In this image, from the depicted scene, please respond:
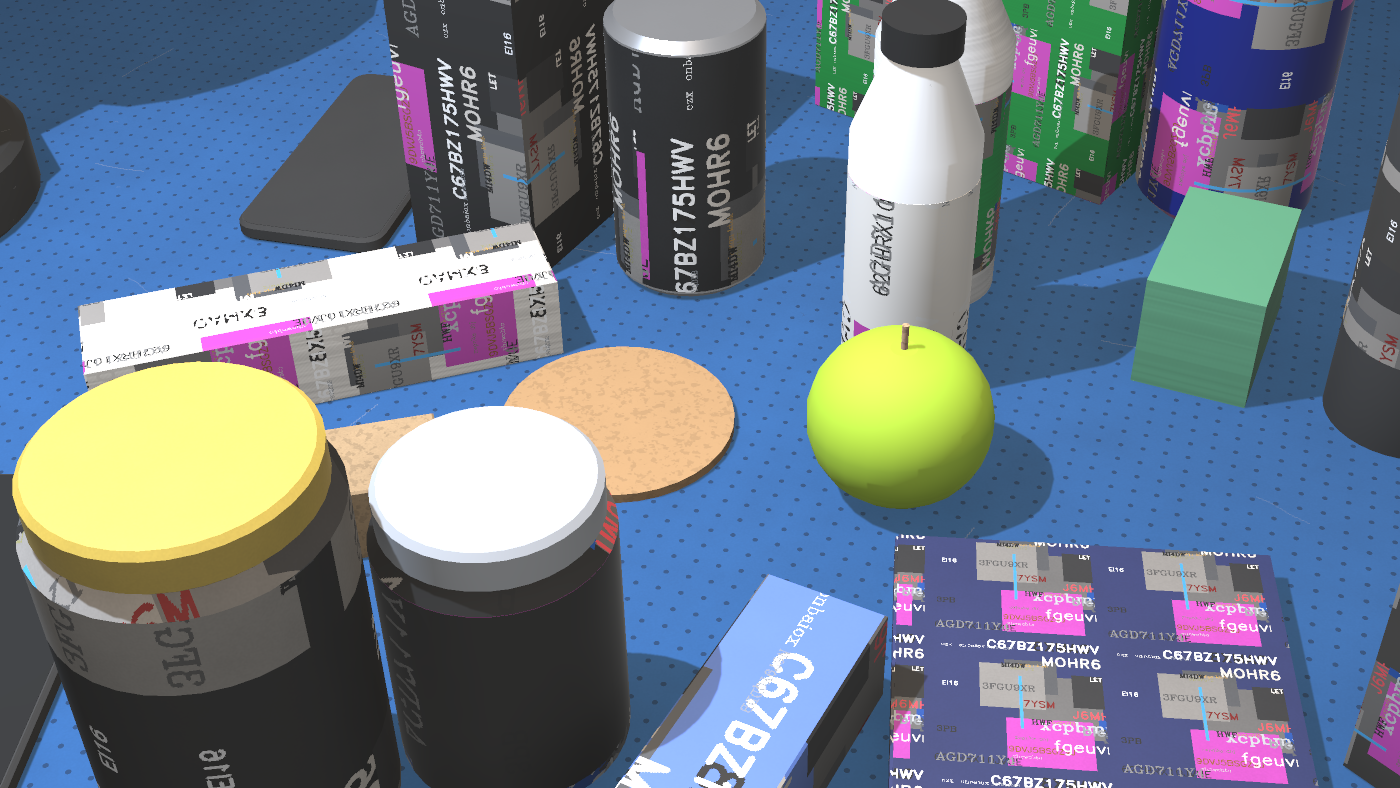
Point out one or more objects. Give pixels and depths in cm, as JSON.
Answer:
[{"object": "bottle", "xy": [913, 179], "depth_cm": 65.3}, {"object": "jar", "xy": [501, 600], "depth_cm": 50.4}]

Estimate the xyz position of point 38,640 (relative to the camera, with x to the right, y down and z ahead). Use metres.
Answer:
(-0.225, 0.084, 0.614)

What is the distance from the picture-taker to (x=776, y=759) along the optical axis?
52.9cm

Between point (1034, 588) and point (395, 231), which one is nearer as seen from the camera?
point (1034, 588)

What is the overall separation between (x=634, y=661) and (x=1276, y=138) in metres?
0.373

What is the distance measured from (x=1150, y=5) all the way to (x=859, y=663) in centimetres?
37.0

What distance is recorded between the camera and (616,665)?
1.808ft

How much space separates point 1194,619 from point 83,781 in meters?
0.368

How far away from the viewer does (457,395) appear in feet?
2.388

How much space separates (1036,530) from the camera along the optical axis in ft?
2.164

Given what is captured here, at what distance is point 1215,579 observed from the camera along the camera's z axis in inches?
24.49

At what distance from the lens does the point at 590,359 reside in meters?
0.738

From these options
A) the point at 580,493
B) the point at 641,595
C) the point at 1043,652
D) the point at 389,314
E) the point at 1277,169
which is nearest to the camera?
the point at 580,493

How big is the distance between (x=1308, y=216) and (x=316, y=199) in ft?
1.489

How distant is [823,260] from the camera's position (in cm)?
79.9

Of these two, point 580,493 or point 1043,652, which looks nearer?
point 580,493

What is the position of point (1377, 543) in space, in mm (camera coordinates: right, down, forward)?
(245, 54, 651)

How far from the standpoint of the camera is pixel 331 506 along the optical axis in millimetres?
484
